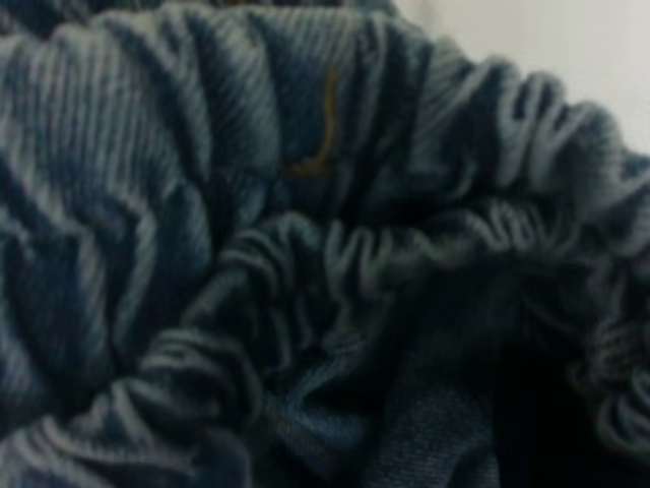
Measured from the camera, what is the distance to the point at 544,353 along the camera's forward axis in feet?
0.386

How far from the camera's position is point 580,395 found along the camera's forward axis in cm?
11.0

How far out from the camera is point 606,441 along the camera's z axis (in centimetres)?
10.0

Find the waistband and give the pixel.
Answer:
[335,254]
